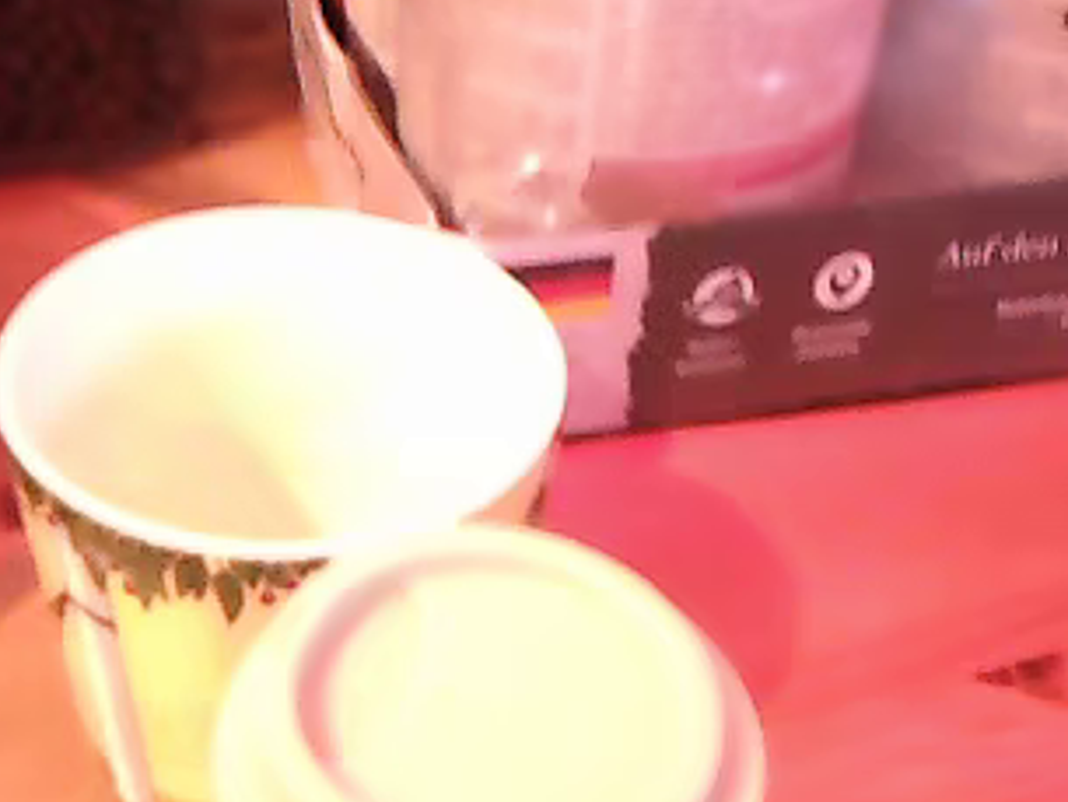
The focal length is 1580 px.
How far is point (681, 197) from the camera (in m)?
0.304
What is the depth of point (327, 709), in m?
0.104
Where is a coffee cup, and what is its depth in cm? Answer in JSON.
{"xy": [278, 393], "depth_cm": 27.1}
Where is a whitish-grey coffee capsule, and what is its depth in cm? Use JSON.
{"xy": [488, 761], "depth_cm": 10.0}
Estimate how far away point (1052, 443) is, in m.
0.344
